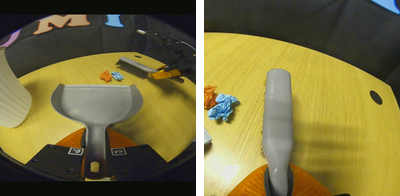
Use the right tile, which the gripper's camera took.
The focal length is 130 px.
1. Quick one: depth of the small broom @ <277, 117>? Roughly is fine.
Its depth is about 12 cm.
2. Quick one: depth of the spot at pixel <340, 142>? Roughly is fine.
Its depth is about 21 cm.
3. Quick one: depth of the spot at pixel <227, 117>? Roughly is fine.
Its depth is about 17 cm.
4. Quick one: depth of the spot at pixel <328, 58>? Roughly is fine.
Its depth is about 40 cm.
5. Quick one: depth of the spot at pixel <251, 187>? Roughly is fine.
Its depth is about 7 cm.
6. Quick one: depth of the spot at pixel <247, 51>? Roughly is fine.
Its depth is about 31 cm.
